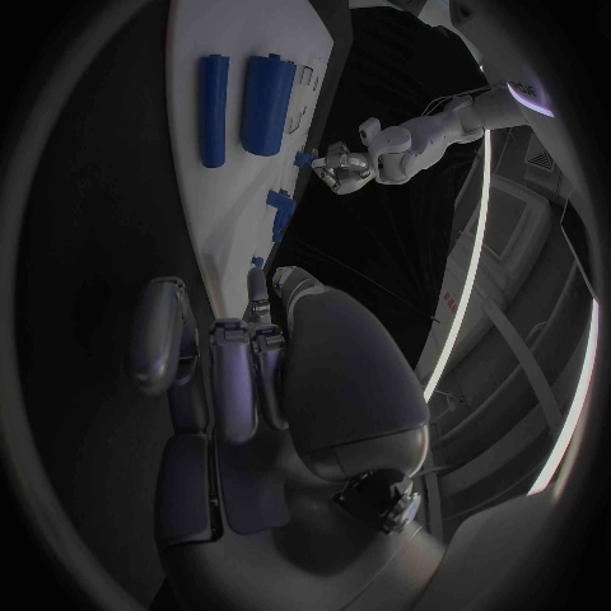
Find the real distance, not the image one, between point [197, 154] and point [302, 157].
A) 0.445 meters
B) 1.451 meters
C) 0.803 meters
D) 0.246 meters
D

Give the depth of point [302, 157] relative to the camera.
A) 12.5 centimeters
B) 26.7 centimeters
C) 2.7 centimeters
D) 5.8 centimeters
B

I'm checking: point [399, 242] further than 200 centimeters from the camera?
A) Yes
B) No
B

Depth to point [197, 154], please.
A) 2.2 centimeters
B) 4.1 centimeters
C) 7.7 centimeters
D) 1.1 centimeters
C

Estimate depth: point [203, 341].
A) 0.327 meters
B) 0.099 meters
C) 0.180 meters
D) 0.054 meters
C

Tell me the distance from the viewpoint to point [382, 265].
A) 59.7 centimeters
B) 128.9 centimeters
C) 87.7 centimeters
C

